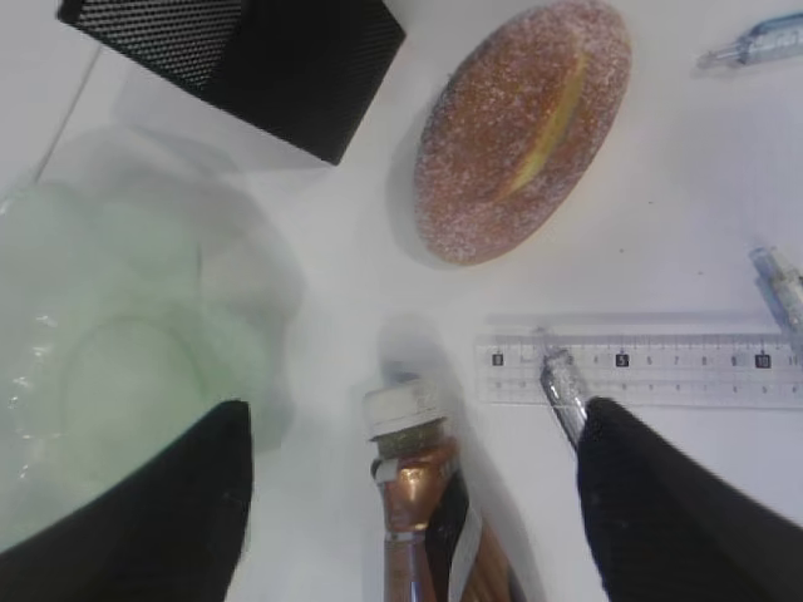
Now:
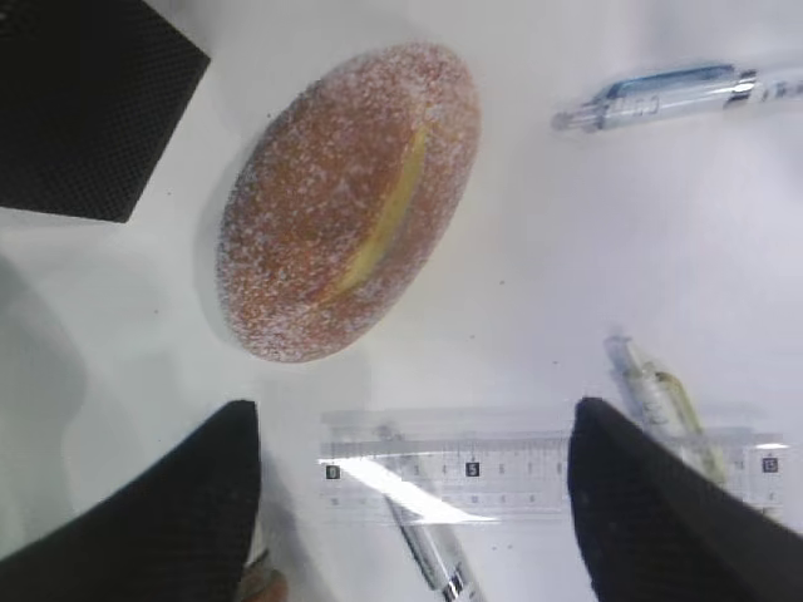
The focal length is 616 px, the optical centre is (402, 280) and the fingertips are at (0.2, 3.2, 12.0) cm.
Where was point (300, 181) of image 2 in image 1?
[483, 101]
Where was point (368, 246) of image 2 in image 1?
[535, 155]
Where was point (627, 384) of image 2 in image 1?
[772, 288]
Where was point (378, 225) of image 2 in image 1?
[543, 136]
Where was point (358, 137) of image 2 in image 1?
[530, 64]
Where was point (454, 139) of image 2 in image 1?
[609, 65]
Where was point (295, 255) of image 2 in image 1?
[477, 159]
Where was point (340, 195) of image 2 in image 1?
[514, 109]
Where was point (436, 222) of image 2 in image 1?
[592, 130]
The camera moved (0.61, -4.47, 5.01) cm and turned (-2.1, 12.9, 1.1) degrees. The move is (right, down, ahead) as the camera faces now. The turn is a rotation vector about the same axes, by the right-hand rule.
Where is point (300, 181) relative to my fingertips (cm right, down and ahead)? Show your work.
In image 1: (483, 101)
Lens distortion: small
With the camera's turn undone = (483, 101) rotated by (2.1, -12.9, -1.1) degrees = (340, 77)
Disparity in y = 77 - 181 = -104 px
Pixels from centre = 77 - 280 = -203 px
Depth = (focal length * move down - pixels from centre * move ahead) / disparity = (616 * (-4.47) - (-203) * 5.01) / (-104) = (-2753.52 - (-1017.03)) / (-104) = -1736.49 / (-104) = 16.7 cm
Right of the camera = (x - centre x) * depth / focal length = (300 - 402) * 16.7 / 616 = -2.8 cm
Down from the camera = (y - centre y) * depth / focal length = (181 - 280) * 16.7 / 616 = -2.7 cm
From the fingertips = (right, down, depth) - fingertips = (-2.8, -2.7, 16.7) - (0.2, 3.2, 12.0) = (-3.0, -5.9, 4.7) cm
Between the fingers? no
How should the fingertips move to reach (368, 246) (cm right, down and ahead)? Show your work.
In image 1: (535, 155)
Lens distortion: small
With the camera's turn undone = (535, 155) rotated by (2.1, -12.9, -1.1) degrees = (392, 133)
Disparity in y = 133 - 246 = -113 px
Pixels from centre = 133 - 280 = -147 px
Depth = (focal length * move down - pixels from centre * move ahead) / disparity = (616 * (-4.47) - (-147) * 5.01) / (-113) = (-2753.52 - (-736.47)) / (-113) = -2017.05 / (-113) = 17.8 cm
Right of the camera = (x - centre x) * depth / focal length = (368 - 402) * 17.8 / 616 = -1.0 cm
Down from the camera = (y - centre y) * depth / focal length = (246 - 280) * 17.8 / 616 = -1.0 cm
From the fingertips = (right, down, depth) - fingertips = (-1.0, -1.0, 17.8) - (0.2, 3.2, 12.0) = (-1.2, -4.2, 5.8) cm
Between the fingers? no
